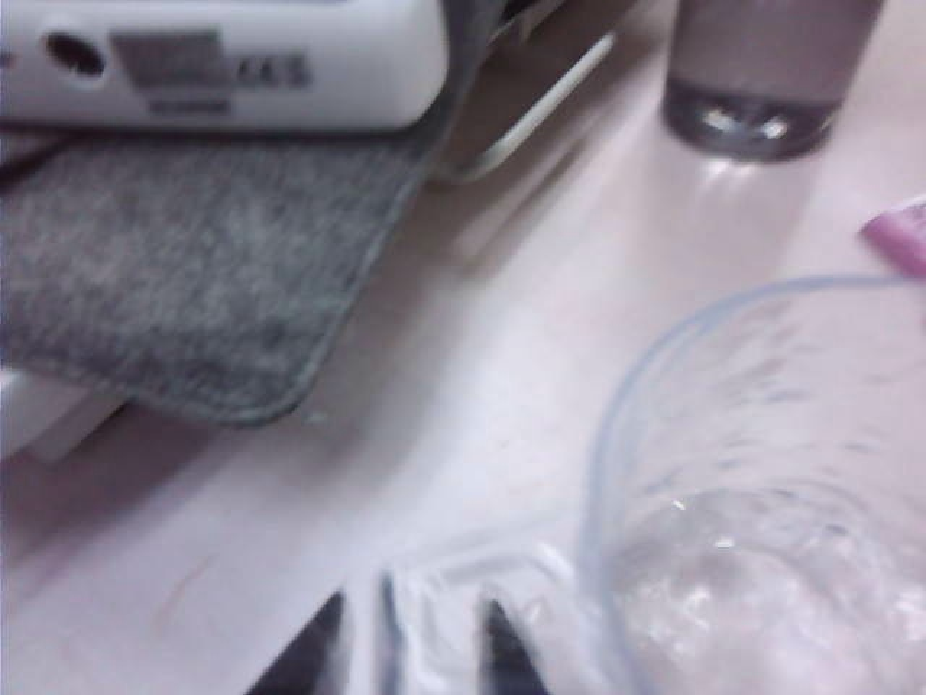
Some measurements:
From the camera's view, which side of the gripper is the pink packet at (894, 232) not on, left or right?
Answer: Left
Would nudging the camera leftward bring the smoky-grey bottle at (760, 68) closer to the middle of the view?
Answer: No
